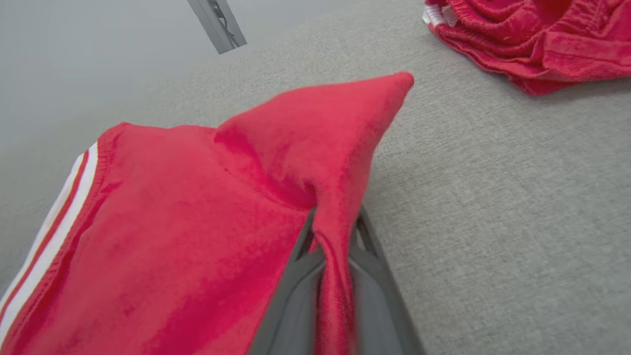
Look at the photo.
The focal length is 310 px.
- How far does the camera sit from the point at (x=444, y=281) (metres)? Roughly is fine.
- ~0.12 metres
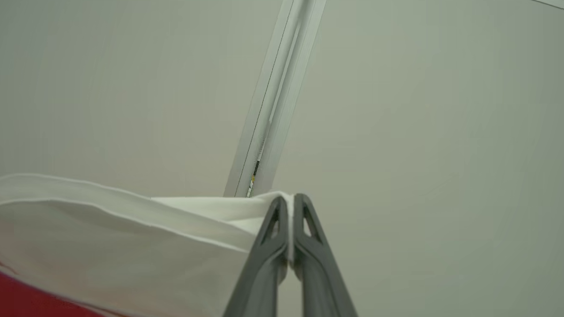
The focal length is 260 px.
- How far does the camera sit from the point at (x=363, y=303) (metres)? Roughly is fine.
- ~0.40 metres
